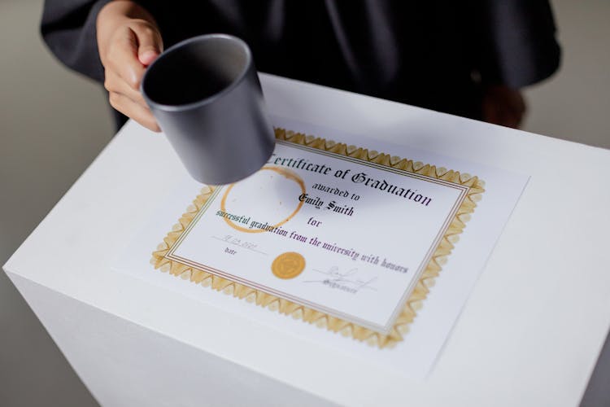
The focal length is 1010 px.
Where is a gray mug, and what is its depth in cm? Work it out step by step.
Position in the image: (211, 107)
Edge pixels: (183, 41), (241, 177)
Size in pixels = sqrt((241 - 183)^2 + (177 - 41)^2) = 148 px
Actual size: about 10.6 cm
Depth = focal length * actual size / size in pixels = 1010 * 10.6 / 148 = 72.3 cm
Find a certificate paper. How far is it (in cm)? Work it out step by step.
Position in the image: (332, 242)
Edge pixels: (137, 239), (488, 249)
Size in pixels = sqrt((488 - 137)^2 + (249 - 239)^2) = 351 px
Actual size: about 27.1 cm
Depth = focal length * actual size / size in pixels = 1010 * 27.1 / 351 = 78.0 cm
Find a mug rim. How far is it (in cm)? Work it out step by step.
Position in the image: (208, 98)
Edge pixels: (145, 99), (249, 48)
Size in pixels = sqrt((249 - 145)^2 + (99 - 48)^2) = 116 px
Actual size: about 7.9 cm
Depth = focal length * actual size / size in pixels = 1010 * 7.9 / 116 = 68.8 cm
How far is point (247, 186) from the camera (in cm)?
82.2
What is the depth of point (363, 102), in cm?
86.2
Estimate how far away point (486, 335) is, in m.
0.710
